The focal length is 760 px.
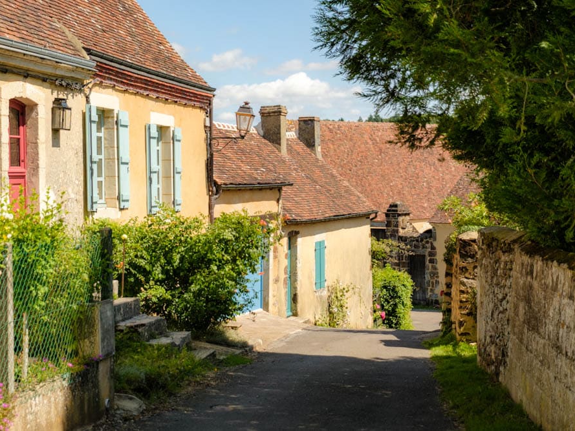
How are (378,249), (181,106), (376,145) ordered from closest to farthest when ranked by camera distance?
(181,106) < (378,249) < (376,145)

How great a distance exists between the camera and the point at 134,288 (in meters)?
11.7

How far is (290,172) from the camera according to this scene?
23611 millimetres

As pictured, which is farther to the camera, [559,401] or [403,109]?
[403,109]

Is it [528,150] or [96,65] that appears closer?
[528,150]

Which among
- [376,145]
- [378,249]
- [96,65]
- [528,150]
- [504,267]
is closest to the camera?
[528,150]

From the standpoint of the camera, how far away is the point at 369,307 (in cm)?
2614

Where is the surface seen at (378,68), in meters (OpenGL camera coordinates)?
(1.10, 1.77, -9.11)

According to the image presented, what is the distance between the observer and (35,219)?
6.68 meters

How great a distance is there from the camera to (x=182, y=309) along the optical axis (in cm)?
1167

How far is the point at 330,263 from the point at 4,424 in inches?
714

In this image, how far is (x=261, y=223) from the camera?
12231 millimetres

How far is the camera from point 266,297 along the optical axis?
1948 cm

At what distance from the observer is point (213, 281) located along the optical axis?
1158 cm

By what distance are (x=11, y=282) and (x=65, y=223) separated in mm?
5061

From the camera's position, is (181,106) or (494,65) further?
(181,106)

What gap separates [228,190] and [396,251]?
1685cm

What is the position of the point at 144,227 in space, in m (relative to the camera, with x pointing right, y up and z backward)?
(-2.28, -0.19, -12.02)

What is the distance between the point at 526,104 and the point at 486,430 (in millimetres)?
2844

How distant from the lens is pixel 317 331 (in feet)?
56.2

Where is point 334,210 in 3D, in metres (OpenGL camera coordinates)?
(1.43, 0.14, -23.26)

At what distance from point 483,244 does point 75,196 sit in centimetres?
593

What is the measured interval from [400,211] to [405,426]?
1001 inches
